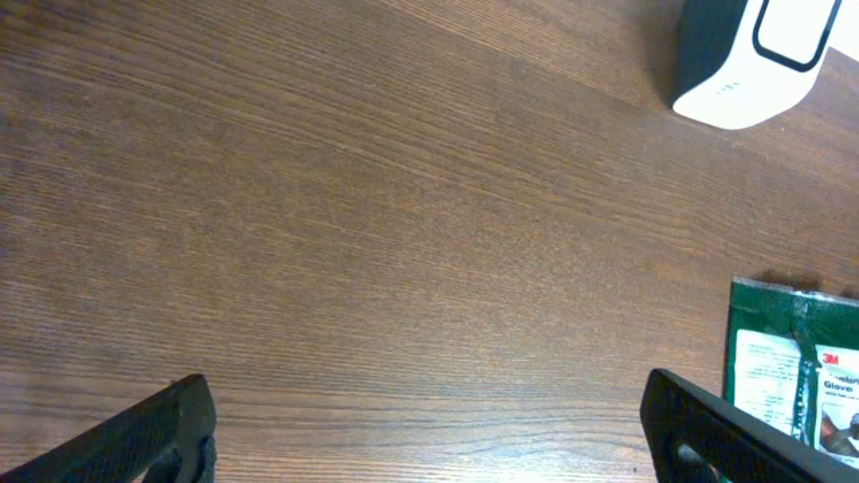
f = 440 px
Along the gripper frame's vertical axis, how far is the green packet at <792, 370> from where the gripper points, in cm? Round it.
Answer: 18 down
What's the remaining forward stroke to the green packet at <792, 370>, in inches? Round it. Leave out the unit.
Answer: 8
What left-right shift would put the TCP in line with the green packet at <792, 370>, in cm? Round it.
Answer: 30 to the right
